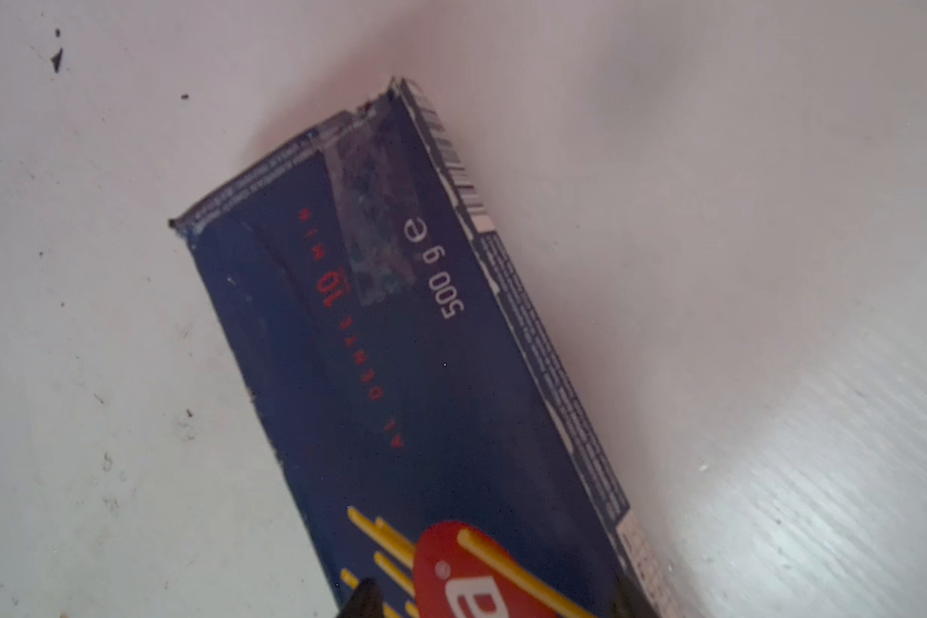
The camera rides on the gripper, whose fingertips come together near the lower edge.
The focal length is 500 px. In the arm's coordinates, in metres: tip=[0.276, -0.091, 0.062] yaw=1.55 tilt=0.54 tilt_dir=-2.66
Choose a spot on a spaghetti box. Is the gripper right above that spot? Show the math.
Spaghetti box: pixel (452, 483)
Spot straight below the gripper: (494, 573)
Error right in the image ≈ -0.009 m
Error up in the image ≈ 0.017 m
Image right, in the arm's axes = (cos(yaw), sin(yaw)) = (cos(1.55), sin(1.55)) = (0.021, 1.000)
Image up, in the arm's axes = (-sin(yaw), cos(yaw)) = (-1.000, 0.021)
Move = error right × image right + error up × image up = -0.009 × (0.021, 1.000) + 0.017 × (-1.000, 0.021) = (-0.017, -0.009) m
Goal = tip + move = (0.276, -0.091) + (-0.017, -0.009) = (0.259, -0.100) m
Length of the move = √((-0.017)² + (-0.009)²) = 0.019 m
Lined up (within 0.02 m)? 0.019 < 0.02, so yes
